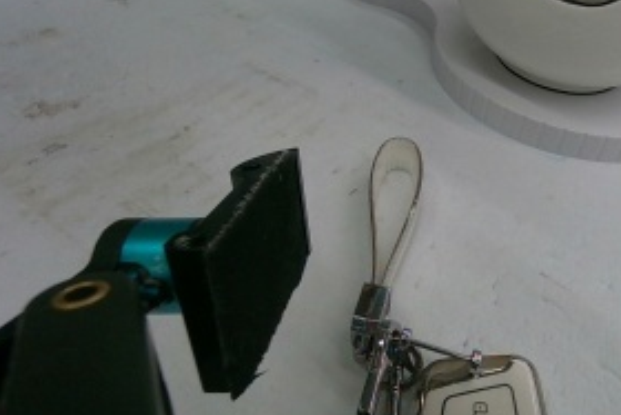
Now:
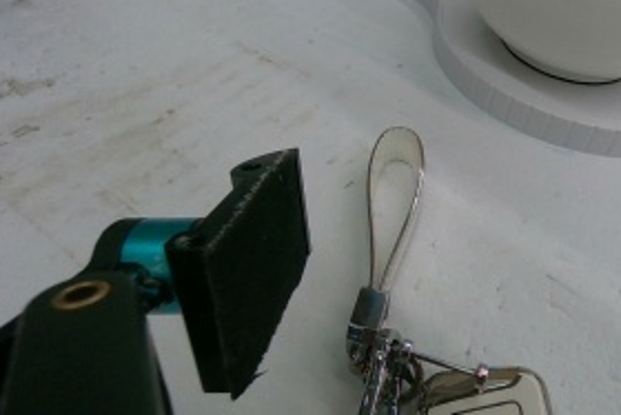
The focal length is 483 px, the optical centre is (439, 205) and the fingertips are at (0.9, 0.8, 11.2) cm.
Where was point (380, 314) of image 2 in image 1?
[382, 307]
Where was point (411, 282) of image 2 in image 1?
[411, 281]
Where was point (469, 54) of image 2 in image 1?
[465, 69]
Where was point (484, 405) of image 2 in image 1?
[480, 387]
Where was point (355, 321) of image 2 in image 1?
[359, 313]
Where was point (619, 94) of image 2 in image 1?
[609, 102]
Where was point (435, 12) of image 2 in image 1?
[433, 30]
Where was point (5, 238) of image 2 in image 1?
[38, 245]
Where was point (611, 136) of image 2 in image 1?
[600, 142]
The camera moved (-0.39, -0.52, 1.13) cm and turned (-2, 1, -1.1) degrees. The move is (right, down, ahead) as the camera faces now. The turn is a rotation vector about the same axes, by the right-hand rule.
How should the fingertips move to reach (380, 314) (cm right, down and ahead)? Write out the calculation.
Same point in image 1: (382, 307)
Lens distortion: small
With the camera's turn undone = (382, 307) rotated by (2, -1, 1.1) degrees = (372, 289)
Shift in y = 289 - 314 = -25 px
Pixels from centre = 289 - 205 = 84 px
Depth = (focal length * move down - pixels from centre * move ahead) / shift = (483 * (-0.52) - 84 * 1.13) / (-25) = (-251.16 - 94.92) / (-25) = -346.08 / (-25) = 13.8 cm
Right of the camera = (x - centre x) * depth / focal length = (380 - 439) * 13.8 / 483 = -1.7 cm
Down from the camera = (y - centre y) * depth / focal length = (314 - 205) * 13.8 / 483 = 3.1 cm
Offset = (right, down, depth) - fingertips = (-1.7, 3.1, 13.8) - (0.9, 0.8, 11.2) = (-2.6, 2.3, 2.6) cm
If I closed now, would that point be between the fingertips? no
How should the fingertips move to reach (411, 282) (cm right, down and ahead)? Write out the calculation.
Same point in image 1: (411, 281)
Lens distortion: small
With the camera's turn undone = (411, 281) rotated by (2, -1, 1.1) degrees = (401, 263)
Shift in y = 263 - 282 = -19 px
Pixels from centre = 263 - 205 = 58 px
Depth = (focal length * move down - pixels from centre * move ahead) / shift = (483 * (-0.52) - 58 * 1.13) / (-19) = (-251.16 - 65.54) / (-19) = -316.7 / (-19) = 16.7 cm
Right of the camera = (x - centre x) * depth / focal length = (411 - 439) * 16.7 / 483 = -1.0 cm
Down from the camera = (y - centre y) * depth / focal length = (282 - 205) * 16.7 / 483 = 2.7 cm
Offset = (right, down, depth) - fingertips = (-1.0, 2.7, 16.7) - (0.9, 0.8, 11.2) = (-1.9, 1.9, 5.5) cm
If I closed now, would that point be between the fingertips? no
